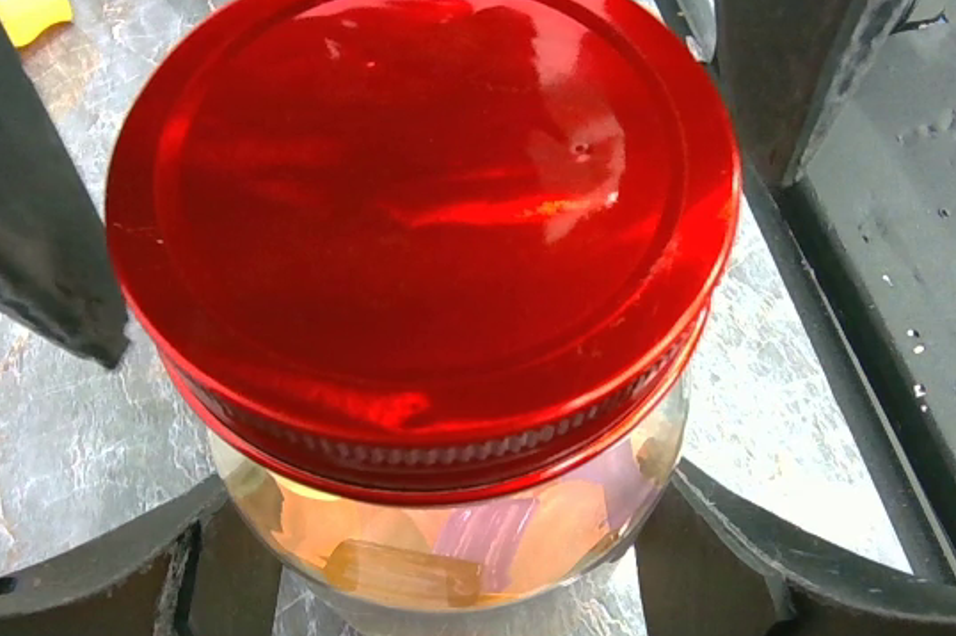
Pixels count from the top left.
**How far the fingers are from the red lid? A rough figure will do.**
90 mm from the fingertips.

